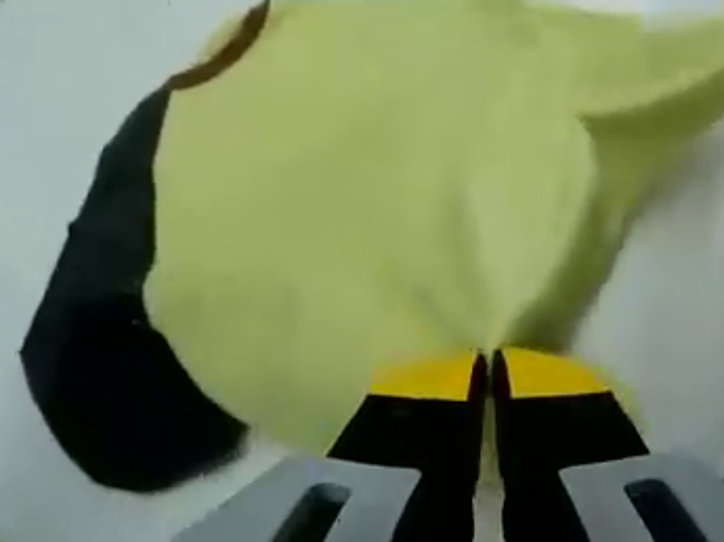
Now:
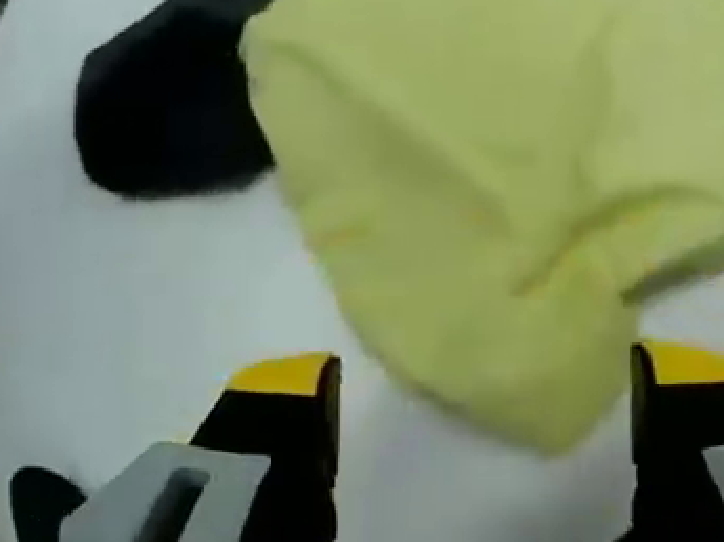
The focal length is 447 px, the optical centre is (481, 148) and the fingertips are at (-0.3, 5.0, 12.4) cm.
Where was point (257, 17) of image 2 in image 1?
[148, 278]
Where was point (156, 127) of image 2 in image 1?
[123, 421]
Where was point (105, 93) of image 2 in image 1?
[63, 396]
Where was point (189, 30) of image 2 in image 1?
[99, 315]
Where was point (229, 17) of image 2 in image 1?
[125, 289]
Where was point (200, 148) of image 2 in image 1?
[172, 432]
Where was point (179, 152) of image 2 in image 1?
[157, 440]
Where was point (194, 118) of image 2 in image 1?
[150, 403]
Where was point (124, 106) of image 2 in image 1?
[85, 405]
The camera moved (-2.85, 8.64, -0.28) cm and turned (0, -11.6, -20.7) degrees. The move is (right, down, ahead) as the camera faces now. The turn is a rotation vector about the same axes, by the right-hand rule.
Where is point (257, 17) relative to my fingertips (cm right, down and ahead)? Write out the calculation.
Match in image 1: (148, 278)
Lens distortion: too large to triangulate
Depth by eye ~ 22.9 cm
Right of the camera ~ -13.1 cm
Down from the camera ~ -7.6 cm
Offset = (right, down, depth) - fingertips = (-13.1, -7.6, 22.9) - (-0.3, 5.0, 12.4) = (-12.8, -12.6, 10.5) cm
Between the fingers? no
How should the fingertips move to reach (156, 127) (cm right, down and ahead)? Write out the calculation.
Match in image 1: (123, 421)
Lens distortion: too large to triangulate
Depth by eye ~ 19.0 cm
Right of the camera ~ -17.2 cm
Down from the camera ~ -1.1 cm
Offset = (right, down, depth) - fingertips = (-17.2, -1.1, 19.0) - (-0.3, 5.0, 12.4) = (-16.9, -6.1, 6.6) cm
Between the fingers? no
